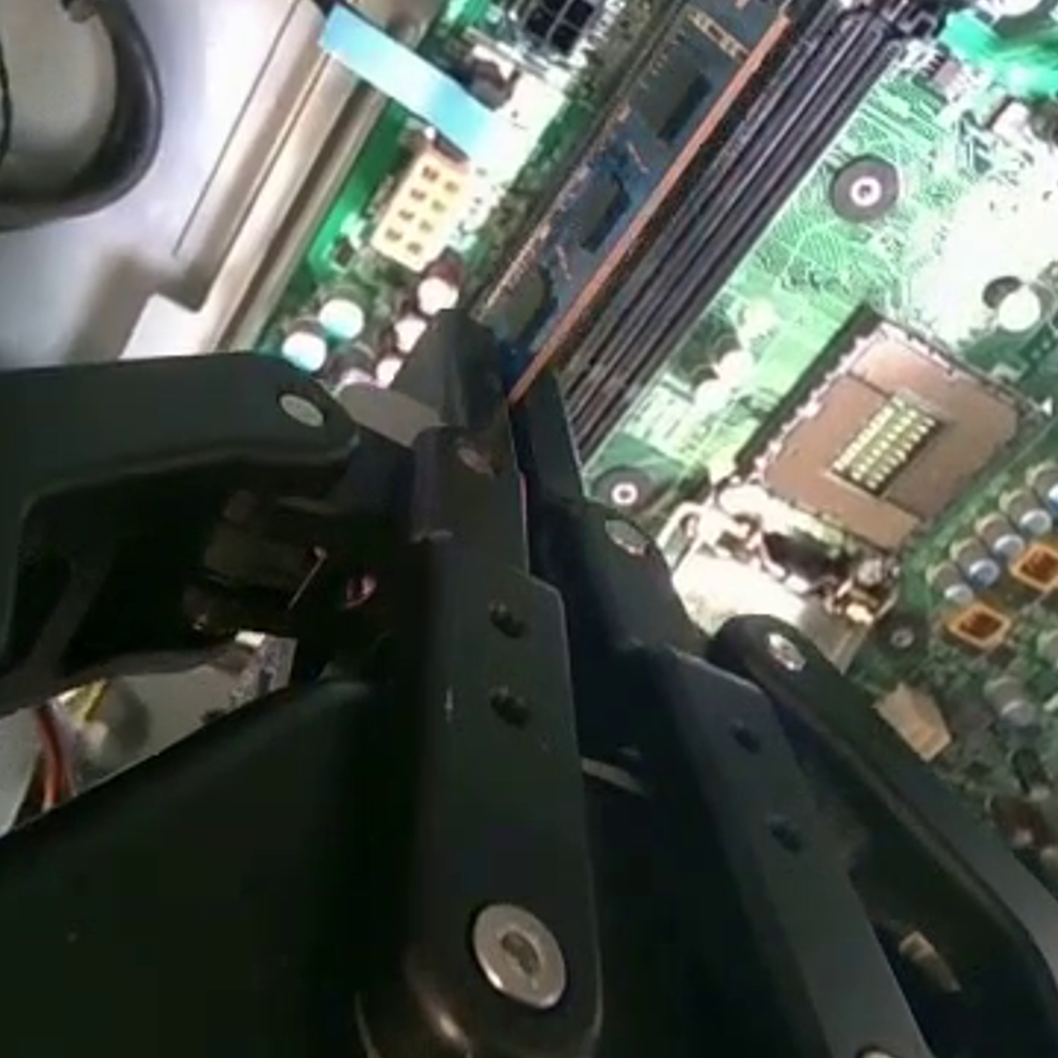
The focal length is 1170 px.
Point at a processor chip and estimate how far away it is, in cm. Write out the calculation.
Pixel: (894, 433)
Opposite edges: (832, 521), (949, 359)
Size in the image = √((949 - 832)² + (521 - 359)²) = 200 px
Real size ≈ 4.0 cm
Distance = focal length × real size / size in the image = 1170 × 4.0 / 200 = 23.4 cm
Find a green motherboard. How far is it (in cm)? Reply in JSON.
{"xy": [1012, 395], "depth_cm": 22.3}
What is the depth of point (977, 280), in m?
0.212
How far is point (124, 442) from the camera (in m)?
0.092
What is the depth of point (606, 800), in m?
0.088
